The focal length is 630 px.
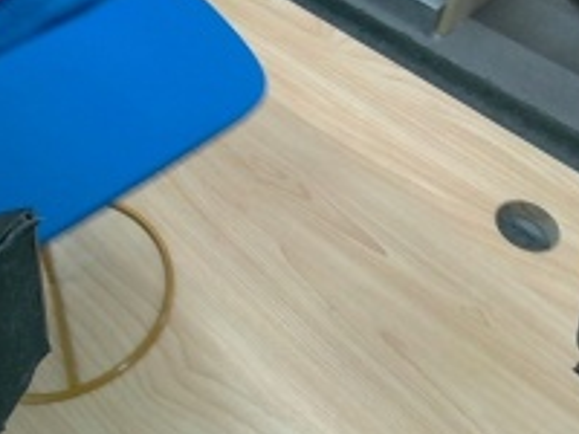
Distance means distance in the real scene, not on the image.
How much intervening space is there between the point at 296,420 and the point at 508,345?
0.498 ft

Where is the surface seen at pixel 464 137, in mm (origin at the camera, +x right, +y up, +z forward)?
(149, 68, 544)

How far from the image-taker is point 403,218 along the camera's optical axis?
479 millimetres

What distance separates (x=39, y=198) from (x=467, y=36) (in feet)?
5.418

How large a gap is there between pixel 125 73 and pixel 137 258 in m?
0.247

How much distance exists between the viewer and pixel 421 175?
1.674 feet

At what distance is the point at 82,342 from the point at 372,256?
0.673 ft

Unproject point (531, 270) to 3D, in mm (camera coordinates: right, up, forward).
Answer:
(174, -38, 465)

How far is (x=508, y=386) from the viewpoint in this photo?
1.333 feet

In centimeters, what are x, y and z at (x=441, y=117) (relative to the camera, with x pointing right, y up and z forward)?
(13.2, 8.8, 55.7)

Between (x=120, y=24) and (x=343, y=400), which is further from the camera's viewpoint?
(x=343, y=400)

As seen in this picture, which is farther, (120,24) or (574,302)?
(574,302)

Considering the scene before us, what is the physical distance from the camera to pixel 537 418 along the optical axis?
395 mm

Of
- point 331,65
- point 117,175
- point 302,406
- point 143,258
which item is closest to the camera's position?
point 117,175

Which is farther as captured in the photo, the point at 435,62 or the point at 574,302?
the point at 435,62

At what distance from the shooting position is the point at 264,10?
628 mm

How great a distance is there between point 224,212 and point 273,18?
252 mm

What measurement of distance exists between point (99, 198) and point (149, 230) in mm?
274

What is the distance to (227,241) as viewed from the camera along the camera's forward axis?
44.7cm

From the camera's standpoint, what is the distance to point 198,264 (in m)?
0.432

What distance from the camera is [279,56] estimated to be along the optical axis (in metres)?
0.584

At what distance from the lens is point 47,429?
352 millimetres

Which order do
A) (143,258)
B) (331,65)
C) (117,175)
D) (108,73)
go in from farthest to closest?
(331,65)
(143,258)
(108,73)
(117,175)
